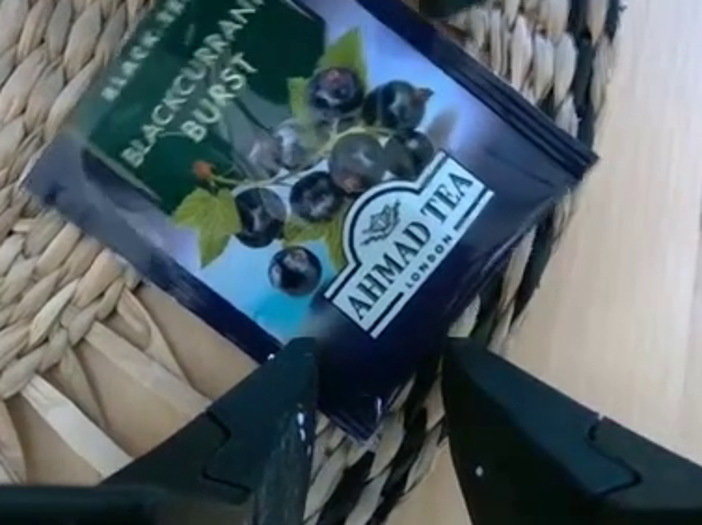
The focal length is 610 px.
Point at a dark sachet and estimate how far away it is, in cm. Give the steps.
Pixel: (310, 168)
Opposite edges: (135, 32), (470, 299)
Size in the image = sqrt((470 - 135)**2 + (299 - 32)**2) = 428 px
Actual size ~ 7.5 cm
Depth = focal length * actual size / size in the image = 610 * 7.5 / 428 = 10.7 cm
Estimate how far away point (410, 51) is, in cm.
10.4
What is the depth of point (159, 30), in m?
0.11
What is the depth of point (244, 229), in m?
0.11
